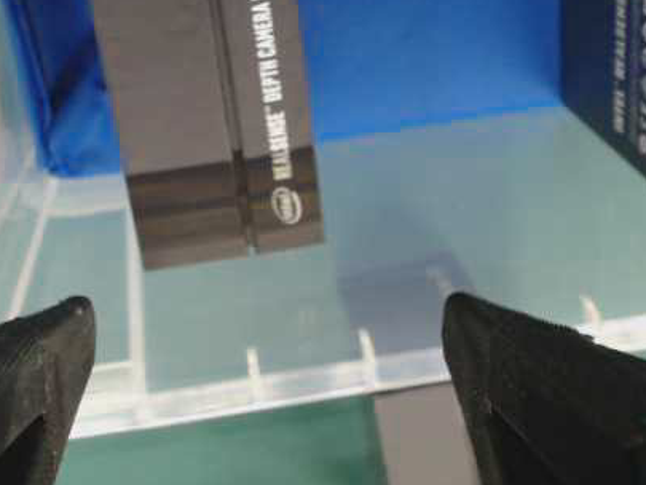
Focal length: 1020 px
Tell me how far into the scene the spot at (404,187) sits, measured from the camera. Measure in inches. The distance from the camera to the spot at (404,187) is 14.1 in.
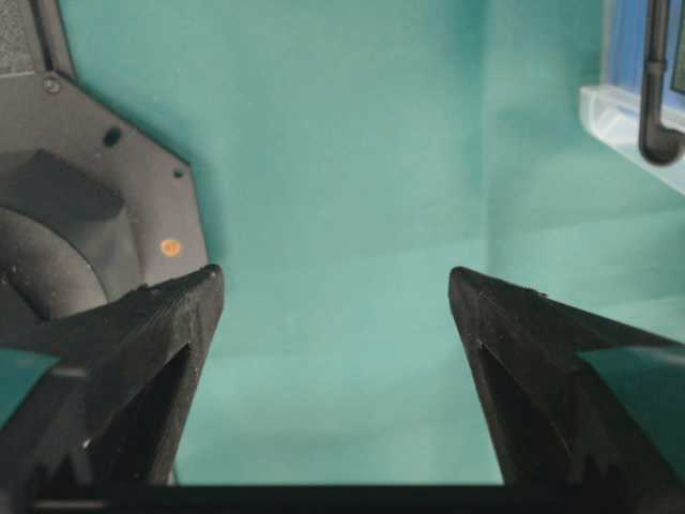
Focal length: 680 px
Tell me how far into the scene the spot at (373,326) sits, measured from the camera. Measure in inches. The distance from the camera to the spot at (373,326) is 18.8 in.
